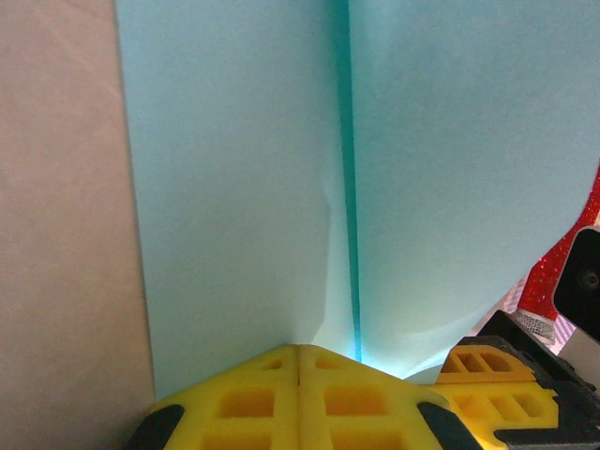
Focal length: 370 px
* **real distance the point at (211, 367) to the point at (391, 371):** 6.7cm
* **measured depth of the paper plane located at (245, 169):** 6.1cm
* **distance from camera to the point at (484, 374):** 14.0cm
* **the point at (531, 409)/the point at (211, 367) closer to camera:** the point at (211, 367)
